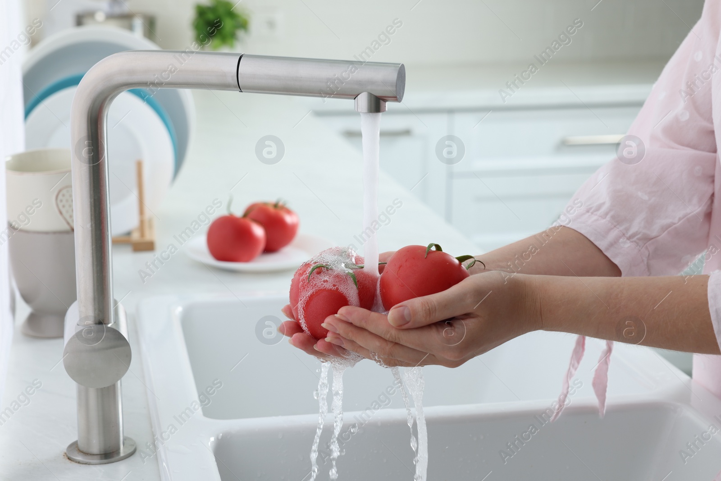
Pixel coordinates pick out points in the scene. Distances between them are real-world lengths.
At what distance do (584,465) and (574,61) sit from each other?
2.95 m

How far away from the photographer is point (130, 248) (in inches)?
49.7

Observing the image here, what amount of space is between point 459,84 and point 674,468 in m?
2.30

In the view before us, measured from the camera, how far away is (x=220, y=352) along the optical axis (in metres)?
1.03

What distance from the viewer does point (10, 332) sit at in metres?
0.87

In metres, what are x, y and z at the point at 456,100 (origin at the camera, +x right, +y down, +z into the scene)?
(0.36, -0.53, 2.70)

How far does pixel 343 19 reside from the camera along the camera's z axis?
3162 millimetres

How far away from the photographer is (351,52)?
3184mm

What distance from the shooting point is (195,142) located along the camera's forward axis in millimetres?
2037

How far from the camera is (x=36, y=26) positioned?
7.62 ft

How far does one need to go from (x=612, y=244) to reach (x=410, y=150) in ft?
6.48

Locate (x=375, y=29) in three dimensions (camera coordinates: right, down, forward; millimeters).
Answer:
(68, -943, 3195)

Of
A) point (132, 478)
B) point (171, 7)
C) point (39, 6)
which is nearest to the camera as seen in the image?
point (132, 478)

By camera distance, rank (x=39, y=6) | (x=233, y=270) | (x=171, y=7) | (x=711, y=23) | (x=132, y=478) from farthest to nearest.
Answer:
(x=171, y=7)
(x=39, y=6)
(x=233, y=270)
(x=711, y=23)
(x=132, y=478)

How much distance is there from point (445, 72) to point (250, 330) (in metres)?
2.38

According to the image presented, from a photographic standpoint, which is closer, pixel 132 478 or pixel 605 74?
pixel 132 478

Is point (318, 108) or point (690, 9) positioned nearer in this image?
point (318, 108)

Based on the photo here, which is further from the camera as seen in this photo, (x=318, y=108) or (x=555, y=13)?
(x=555, y=13)

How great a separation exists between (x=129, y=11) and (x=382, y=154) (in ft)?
3.66

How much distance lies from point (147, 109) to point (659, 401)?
0.97 metres

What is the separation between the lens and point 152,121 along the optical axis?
1.30 m

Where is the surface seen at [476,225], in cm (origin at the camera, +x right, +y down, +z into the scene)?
(46, -6, 284)

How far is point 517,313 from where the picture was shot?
0.63 meters
